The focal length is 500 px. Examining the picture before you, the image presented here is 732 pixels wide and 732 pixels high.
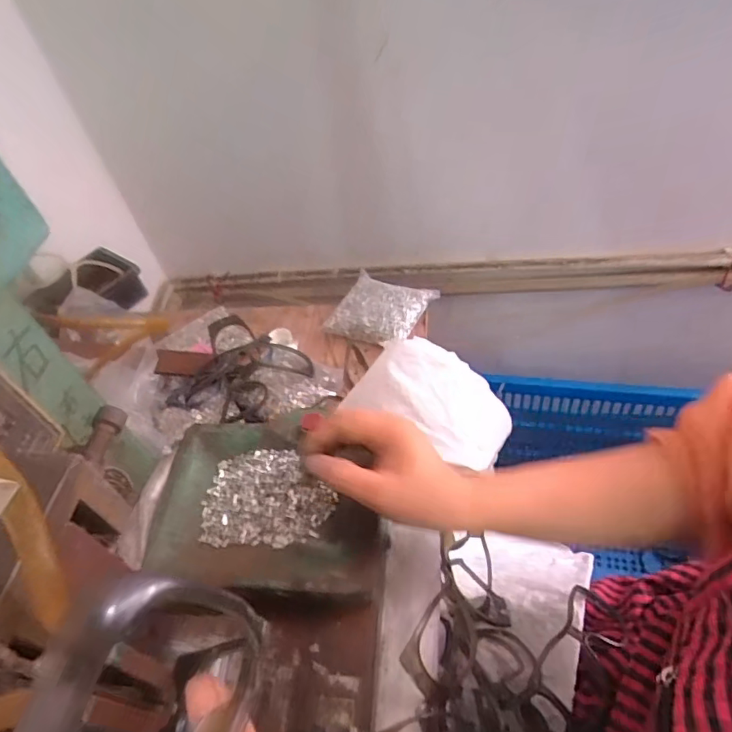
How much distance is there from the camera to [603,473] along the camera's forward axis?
1.291 ft

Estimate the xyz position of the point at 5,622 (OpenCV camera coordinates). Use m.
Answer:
(-0.110, 0.078, 0.153)

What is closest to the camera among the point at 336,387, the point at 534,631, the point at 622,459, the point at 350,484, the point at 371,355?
the point at 350,484

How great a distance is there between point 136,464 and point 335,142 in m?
0.834

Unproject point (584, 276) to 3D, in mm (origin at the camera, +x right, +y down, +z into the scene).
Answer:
(564, -230, 1292)

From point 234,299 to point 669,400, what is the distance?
1.237m

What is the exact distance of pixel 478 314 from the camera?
1.309 meters

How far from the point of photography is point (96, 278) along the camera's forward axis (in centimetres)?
84.7

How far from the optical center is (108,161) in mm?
1202

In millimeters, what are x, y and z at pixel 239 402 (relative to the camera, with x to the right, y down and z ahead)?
(-160, 47, 633)

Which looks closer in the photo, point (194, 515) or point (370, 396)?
point (194, 515)

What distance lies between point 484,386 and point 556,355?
91.7cm

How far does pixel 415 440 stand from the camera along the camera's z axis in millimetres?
390

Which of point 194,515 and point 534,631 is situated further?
point 534,631

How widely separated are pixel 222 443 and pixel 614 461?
1.179ft

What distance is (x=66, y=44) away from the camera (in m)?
0.913

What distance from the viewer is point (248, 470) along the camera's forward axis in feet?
1.553

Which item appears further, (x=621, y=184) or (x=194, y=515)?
(x=621, y=184)

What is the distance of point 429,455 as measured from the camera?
0.388 meters

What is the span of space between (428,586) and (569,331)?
1.034 metres

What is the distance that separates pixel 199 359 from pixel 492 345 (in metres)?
0.882

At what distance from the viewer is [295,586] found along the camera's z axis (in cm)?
38.4

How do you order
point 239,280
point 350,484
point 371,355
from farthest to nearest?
point 239,280 → point 371,355 → point 350,484
